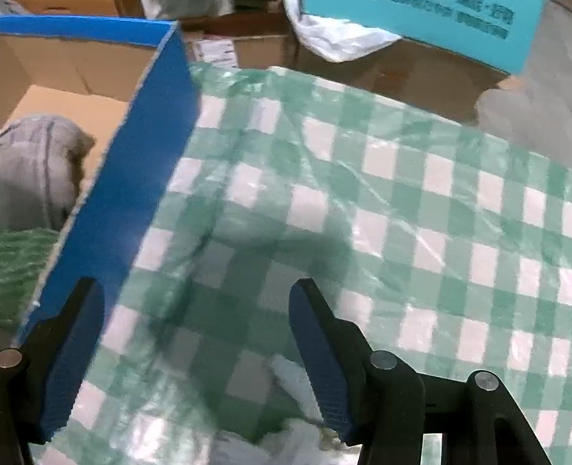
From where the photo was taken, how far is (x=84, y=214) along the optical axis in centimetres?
18.0

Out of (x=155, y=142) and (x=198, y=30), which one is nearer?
(x=155, y=142)

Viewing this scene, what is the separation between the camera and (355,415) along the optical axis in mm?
71

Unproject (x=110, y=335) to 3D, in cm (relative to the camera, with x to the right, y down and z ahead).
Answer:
(-12.8, 8.1, 25.5)

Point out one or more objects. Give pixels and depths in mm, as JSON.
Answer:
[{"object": "green checked tablecloth", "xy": [455, 224], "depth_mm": 317}, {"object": "crumpled pale grey cloth", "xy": [273, 456], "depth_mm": 210}]

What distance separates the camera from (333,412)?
79 millimetres

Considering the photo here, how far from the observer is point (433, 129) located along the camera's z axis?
0.327m

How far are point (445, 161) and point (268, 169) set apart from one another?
16.9 cm

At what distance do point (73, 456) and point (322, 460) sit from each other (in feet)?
0.592

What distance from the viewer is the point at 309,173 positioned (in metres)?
0.311

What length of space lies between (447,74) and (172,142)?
45.8 centimetres

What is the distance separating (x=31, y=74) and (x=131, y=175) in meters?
0.238

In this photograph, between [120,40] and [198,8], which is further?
[198,8]

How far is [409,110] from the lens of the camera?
328mm

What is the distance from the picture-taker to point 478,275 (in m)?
0.307

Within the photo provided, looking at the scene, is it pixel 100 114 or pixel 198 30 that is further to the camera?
pixel 198 30

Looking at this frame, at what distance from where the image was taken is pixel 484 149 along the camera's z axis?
0.327 m

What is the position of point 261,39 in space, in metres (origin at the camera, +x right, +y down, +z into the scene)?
(-0.032, -0.358, 0.638)
